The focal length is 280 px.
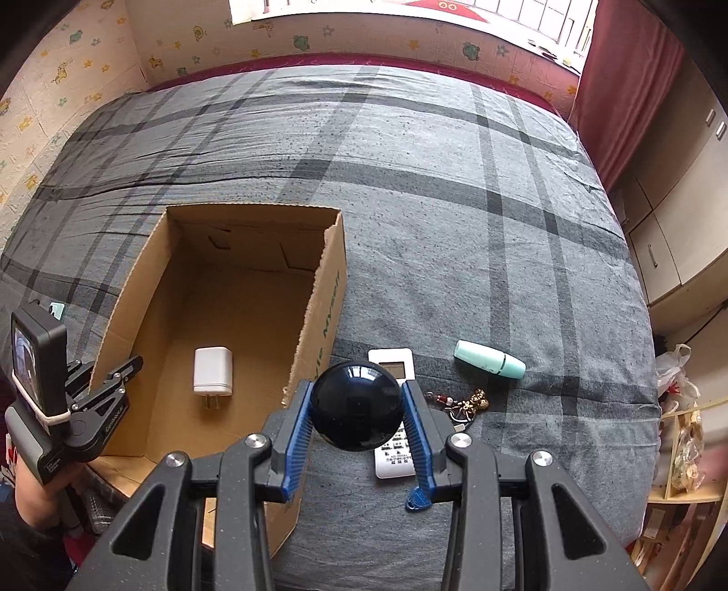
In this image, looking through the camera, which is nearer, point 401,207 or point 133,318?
point 133,318

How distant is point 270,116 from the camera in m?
0.499

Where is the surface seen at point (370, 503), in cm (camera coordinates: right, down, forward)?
(1.1, 19.0, 23.8)

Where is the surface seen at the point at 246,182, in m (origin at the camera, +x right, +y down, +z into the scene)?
(-0.191, -0.227, 0.411)

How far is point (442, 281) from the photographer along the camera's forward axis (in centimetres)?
33.8

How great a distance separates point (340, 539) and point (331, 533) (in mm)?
11

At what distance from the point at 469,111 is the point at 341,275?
0.586m

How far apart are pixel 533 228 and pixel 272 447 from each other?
0.474m

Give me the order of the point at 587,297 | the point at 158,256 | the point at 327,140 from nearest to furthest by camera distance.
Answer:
the point at 158,256 < the point at 587,297 < the point at 327,140

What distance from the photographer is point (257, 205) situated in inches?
9.55

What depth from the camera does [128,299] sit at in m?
0.219

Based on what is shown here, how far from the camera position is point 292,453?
0.073 metres

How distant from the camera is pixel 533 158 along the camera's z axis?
461 mm

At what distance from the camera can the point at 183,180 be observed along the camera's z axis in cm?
43.0

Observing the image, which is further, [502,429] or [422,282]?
[422,282]

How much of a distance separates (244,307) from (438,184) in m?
0.346

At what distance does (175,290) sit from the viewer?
0.977 ft

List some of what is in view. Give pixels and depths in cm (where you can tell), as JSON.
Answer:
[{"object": "mint green tube", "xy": [488, 366], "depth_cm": 28.3}, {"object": "white remote", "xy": [394, 450], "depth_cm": 25.0}, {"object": "keychain", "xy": [463, 404], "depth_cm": 28.2}, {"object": "cluttered shelf", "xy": [682, 436]}, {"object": "cardboard box", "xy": [328, 291]}, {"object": "grey plaid cover", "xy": [410, 181], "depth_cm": 40.8}]
